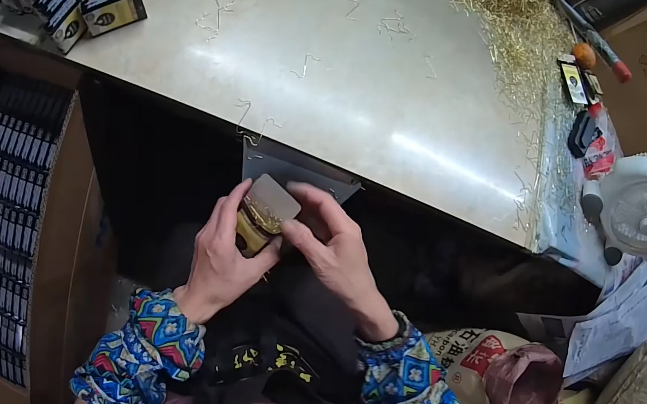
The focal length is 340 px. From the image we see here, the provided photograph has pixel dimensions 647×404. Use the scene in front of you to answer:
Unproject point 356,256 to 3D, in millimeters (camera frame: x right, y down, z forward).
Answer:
(32, 53, 334)

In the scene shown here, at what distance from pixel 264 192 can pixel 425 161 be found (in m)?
0.21

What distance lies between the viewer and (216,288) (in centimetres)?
33.8

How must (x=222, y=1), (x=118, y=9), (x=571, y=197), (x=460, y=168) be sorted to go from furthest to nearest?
(x=571, y=197)
(x=460, y=168)
(x=222, y=1)
(x=118, y=9)

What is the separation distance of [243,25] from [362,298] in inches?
13.50

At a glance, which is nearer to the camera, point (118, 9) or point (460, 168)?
point (118, 9)

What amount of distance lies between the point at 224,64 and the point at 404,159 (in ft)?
0.81

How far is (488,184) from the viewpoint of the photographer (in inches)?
18.00

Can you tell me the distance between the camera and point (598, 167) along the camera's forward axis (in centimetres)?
52.9

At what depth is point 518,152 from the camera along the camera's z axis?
1.582ft

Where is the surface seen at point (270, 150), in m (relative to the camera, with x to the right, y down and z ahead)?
(-0.061, -0.059, 0.389)

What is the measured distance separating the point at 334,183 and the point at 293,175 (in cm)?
5.1

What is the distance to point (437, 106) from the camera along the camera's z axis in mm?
441

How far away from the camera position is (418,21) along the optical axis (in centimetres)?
44.6

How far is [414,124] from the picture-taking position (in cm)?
42.9

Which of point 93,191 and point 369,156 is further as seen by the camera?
point 93,191

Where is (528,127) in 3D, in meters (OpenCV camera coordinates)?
(0.344, -0.122, 0.493)

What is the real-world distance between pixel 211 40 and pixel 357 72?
0.611 ft

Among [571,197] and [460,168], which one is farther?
[571,197]

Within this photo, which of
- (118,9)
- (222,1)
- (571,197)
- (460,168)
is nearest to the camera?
(118,9)

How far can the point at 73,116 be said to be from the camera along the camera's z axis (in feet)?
1.16

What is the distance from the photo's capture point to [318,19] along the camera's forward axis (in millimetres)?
402

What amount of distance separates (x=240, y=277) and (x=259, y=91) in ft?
0.68
